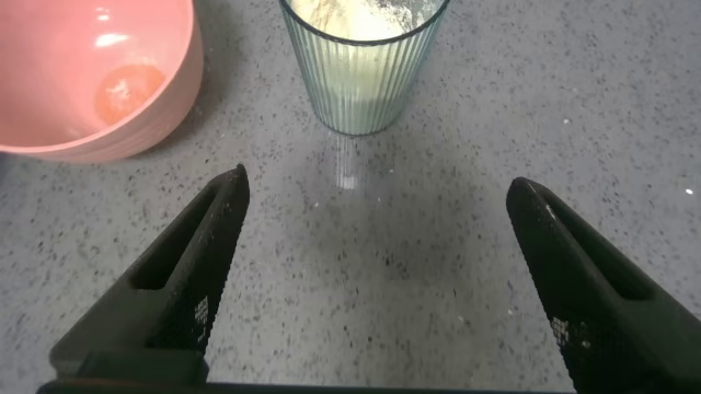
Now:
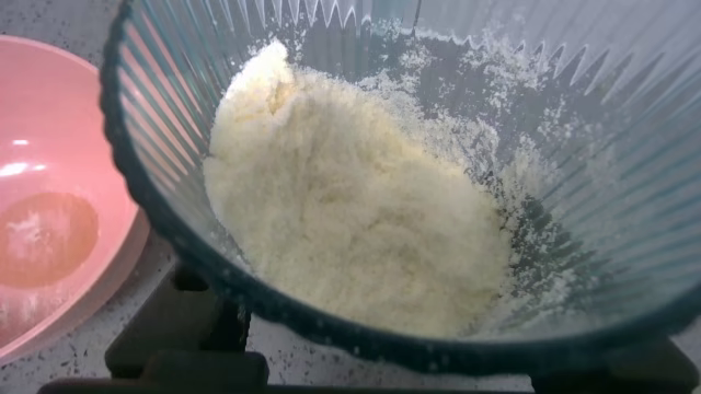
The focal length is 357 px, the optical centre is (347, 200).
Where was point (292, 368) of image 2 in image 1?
[325, 162]
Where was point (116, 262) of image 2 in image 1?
[186, 66]
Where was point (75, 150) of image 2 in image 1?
[138, 24]
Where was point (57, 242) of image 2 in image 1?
[142, 97]
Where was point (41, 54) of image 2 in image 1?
out of view
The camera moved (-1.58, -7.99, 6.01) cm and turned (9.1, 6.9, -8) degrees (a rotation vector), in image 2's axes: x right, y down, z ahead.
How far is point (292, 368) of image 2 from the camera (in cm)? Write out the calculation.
Same point in image 1: (325, 162)
Lens distortion: small
With the camera's turn undone = (325, 162) rotated by (-9.1, -6.9, 8) degrees = (283, 213)
Disparity in y = 213 - 368 = -155 px
Pixels from centre = 213 - 200 = 13 px
Depth = (focal length × move down - pixels from centre × move ahead) / disparity = (357 × (-7.99) - 13 × 6.01) / (-155) = (-2852.43 - 78.13) / (-155) = -2930.56 / (-155) = 18.9 cm
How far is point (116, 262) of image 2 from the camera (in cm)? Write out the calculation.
Same point in image 1: (186, 66)
Lens distortion: small
With the camera's turn undone = (186, 66) rotated by (-9.1, -6.9, 8) degrees = (158, 98)
Disparity in y = 98 - 262 = -164 px
Pixels from centre = 98 - 200 = -102 px
Depth = (focal length × move down - pixels from centre × move ahead) / disparity = (357 × (-7.99) - (-102) × 6.01) / (-164) = (-2852.43 - (-613.02)) / (-164) = -2239.41 / (-164) = 13.7 cm
